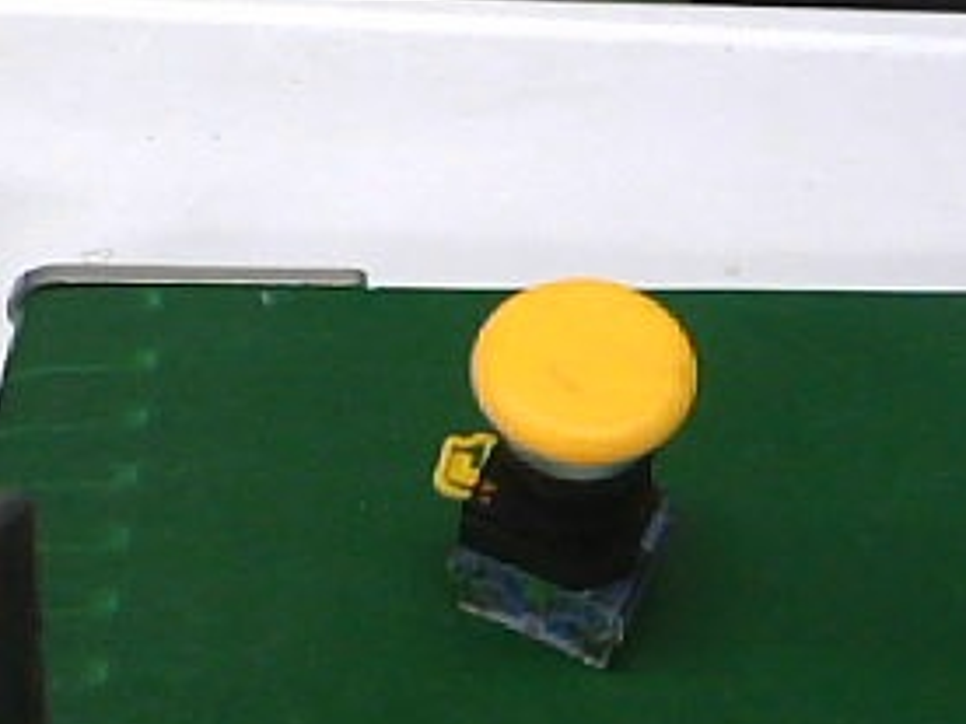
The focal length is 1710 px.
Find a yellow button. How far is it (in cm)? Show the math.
Pixel: (582, 365)
Edges: (474, 374), (694, 374)
Apparent size = 694 − 474 = 220 px
Physical size ≈ 3.8 cm
Depth = focal length × physical size ÷ apparent size = 1710 × 3.8 ÷ 220 = 29.5 cm
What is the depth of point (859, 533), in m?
0.356
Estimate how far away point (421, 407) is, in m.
0.371
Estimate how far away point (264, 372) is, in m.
0.376
